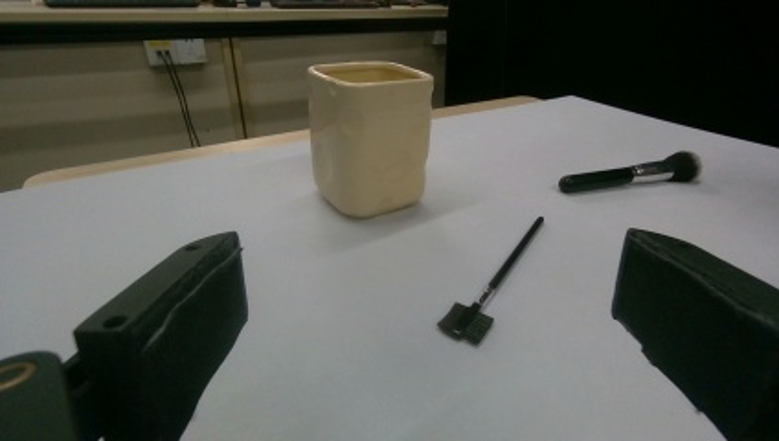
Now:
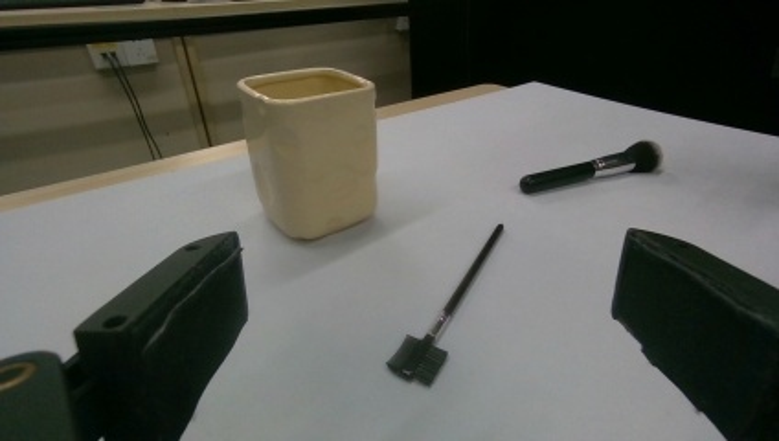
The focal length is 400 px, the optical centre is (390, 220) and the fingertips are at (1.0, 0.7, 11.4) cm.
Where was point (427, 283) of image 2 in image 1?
[471, 263]
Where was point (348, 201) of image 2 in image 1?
[400, 184]
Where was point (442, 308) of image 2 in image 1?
[487, 283]
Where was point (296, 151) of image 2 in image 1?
[360, 131]
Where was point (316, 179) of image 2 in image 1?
[375, 159]
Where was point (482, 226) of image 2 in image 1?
[523, 218]
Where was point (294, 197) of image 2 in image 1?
[352, 175]
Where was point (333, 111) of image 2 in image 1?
[396, 97]
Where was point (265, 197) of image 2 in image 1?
[322, 176]
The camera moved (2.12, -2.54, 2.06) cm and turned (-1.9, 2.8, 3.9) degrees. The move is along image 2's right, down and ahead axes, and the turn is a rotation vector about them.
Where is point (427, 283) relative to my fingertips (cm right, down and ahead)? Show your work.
In image 1: (471, 263)
Lens distortion: small
With the camera's turn undone = (471, 263) rotated by (1.9, -2.8, -3.9) degrees = (453, 244)
Shift in y = 244 - 283 = -39 px
Pixels from centre = 244 - 220 = 24 px
Depth = (focal length × move down - pixels from centre × move ahead) / shift = (400 × (-2.54) - 24 × 2.06) / (-39) = (-1016 - 49.44) / (-39) = -1065.44 / (-39) = 27.3 cm
Right of the camera = (x - centre x) × depth / focal length = (427 - 390) × 27.3 / 400 = 2.5 cm
Down from the camera = (y - centre y) × depth / focal length = (283 - 220) × 27.3 / 400 = 4.3 cm
From the fingertips = (right, down, depth) - fingertips = (2.5, 4.3, 27.3) - (1.0, 0.7, 11.4) = (1.5, 3.6, 15.9) cm
If I closed now, would that point be between the fingertips? no
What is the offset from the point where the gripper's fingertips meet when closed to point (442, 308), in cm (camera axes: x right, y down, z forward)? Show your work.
In image 1: (487, 283)
Lens distortion: small
With the camera's turn undone = (487, 283) rotated by (1.9, -2.8, -3.9) degrees = (470, 263)
Shift in y = 263 - 308 = -45 px
Pixels from centre = 263 - 220 = 43 px
Depth = (focal length × move down - pixels from centre × move ahead) / shift = (400 × (-2.54) - 43 × 2.06) / (-45) = (-1016 - 88.58) / (-45) = -1104.58 / (-45) = 24.5 cm
Right of the camera = (x - centre x) × depth / focal length = (442 - 390) × 24.5 / 400 = 3.2 cm
Down from the camera = (y - centre y) × depth / focal length = (308 - 220) × 24.5 / 400 = 5.4 cm
From the fingertips = (right, down, depth) - fingertips = (3.2, 5.4, 24.5) - (1.0, 0.7, 11.4) = (2.2, 4.7, 13.1) cm
If I closed now, would that point be between the fingertips? no
